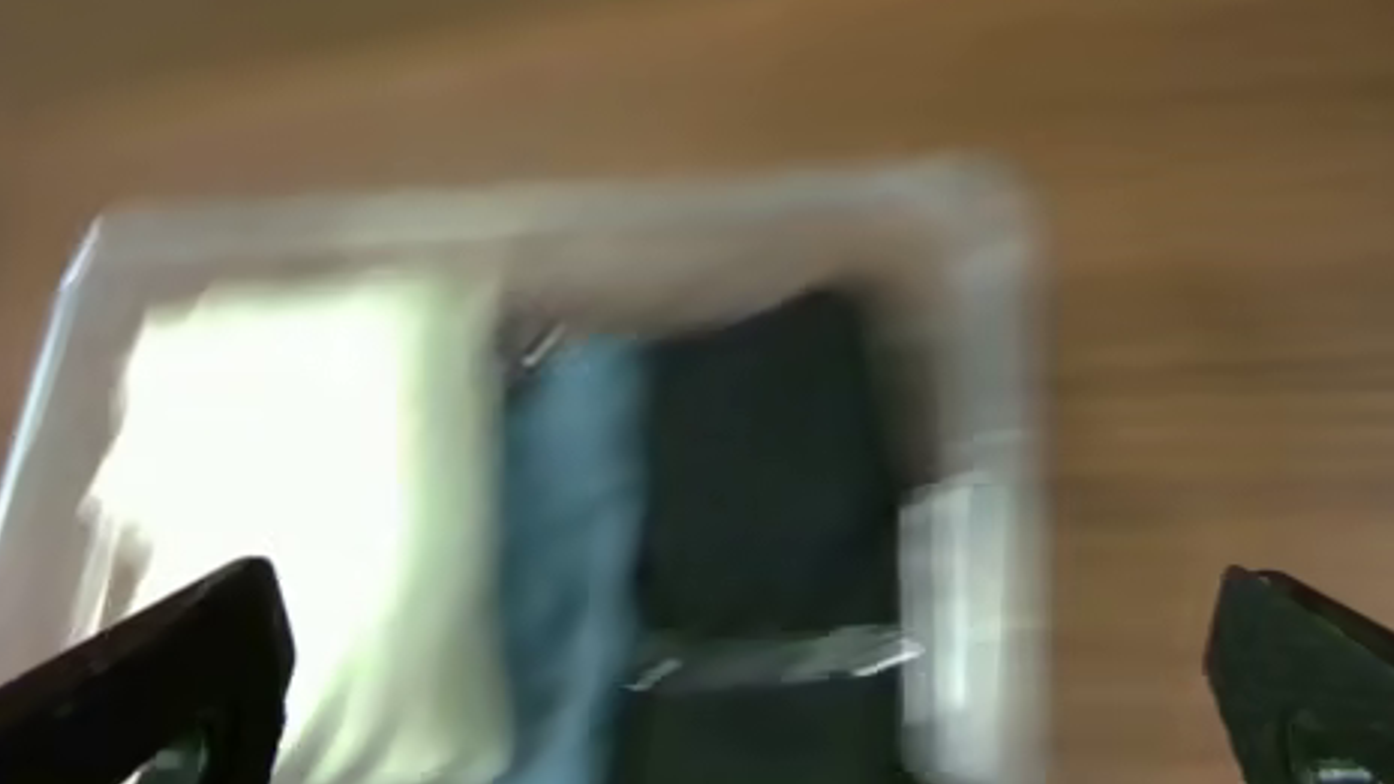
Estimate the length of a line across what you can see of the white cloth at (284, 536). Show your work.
True span ≈ 15.4 cm
Opposite edges: (104, 542), (492, 530)
Span in pixels = √((492 − 104)² + (542 − 530)²) = 388 px
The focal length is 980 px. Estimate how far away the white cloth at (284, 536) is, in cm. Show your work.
Depth = focal length × true span ÷ span in pixels = 980 × 15.4 ÷ 388 = 38.9 cm
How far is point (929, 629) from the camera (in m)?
0.315
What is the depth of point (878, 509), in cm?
33.2
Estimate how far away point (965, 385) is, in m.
0.422
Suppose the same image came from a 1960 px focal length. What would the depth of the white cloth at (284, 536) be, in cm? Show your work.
Depth = focal length × true span ÷ span in pixels = 1960 × 15.4 ÷ 388 = 77.8 cm
